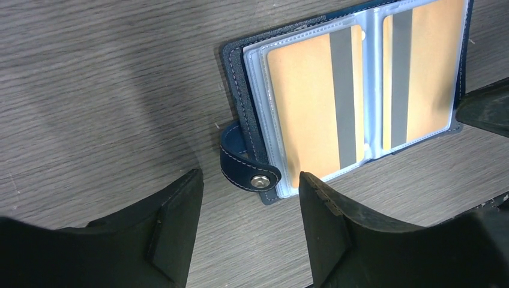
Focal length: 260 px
Robot self-check: advance 3.6 in in gripper direction; still short of the card holder at [352, 78]?

nope

side-to-side offset of the card holder at [352, 78] from fingertips
Give it in inches. Use a full sentence.

The off-center distance of the card holder at [352, 78] from the gripper centerline is 2.3 in right.

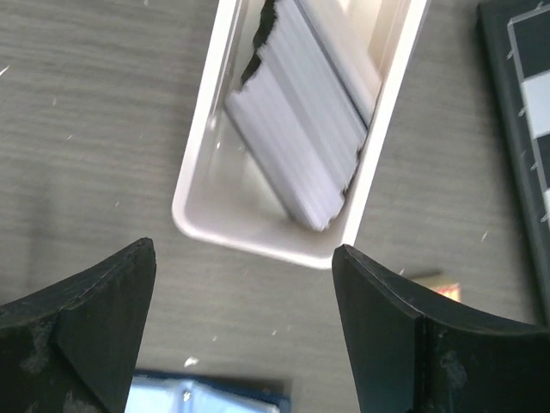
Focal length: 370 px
Robot self-check: advance 10 in in gripper direction; still short of the chessboard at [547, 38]?

nope

side-to-side offset of the white tray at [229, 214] from fingertips
Give it in inches. Use a full sentence.

The off-center distance of the white tray from the gripper centerline is 0.4 in left.

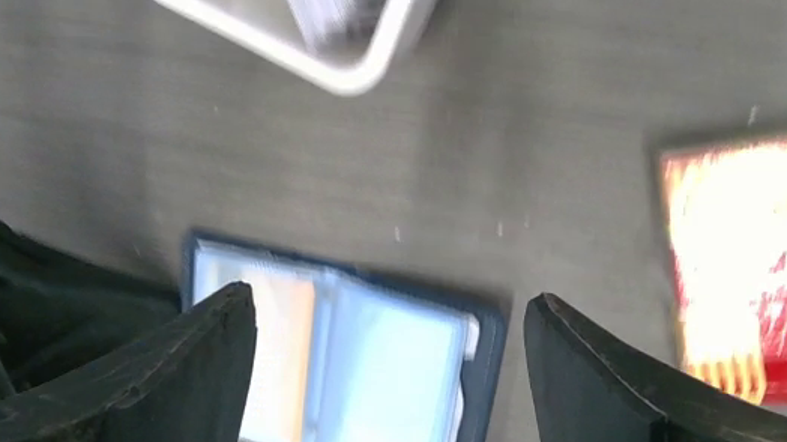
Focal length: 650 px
Robot self-check: advance 2 in in gripper direction; still short of the small orange-striped pack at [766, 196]?

yep

side-to-side offset of the small orange-striped pack from fingertips
Give it in inches. Use a full sentence.

The off-center distance of the small orange-striped pack from the gripper centerline is 5.1 in right.

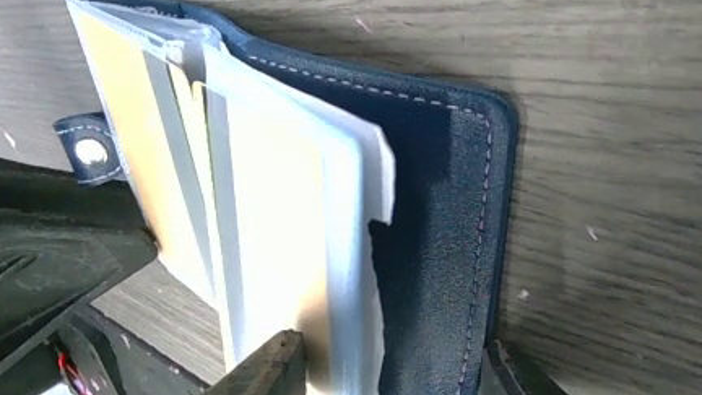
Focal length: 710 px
side-to-side offset of the card holder at [447, 122] from fingertips
Give it in inches. Use a full sentence.

The off-center distance of the card holder at [447, 122] from the gripper centerline is 0.4 in right.

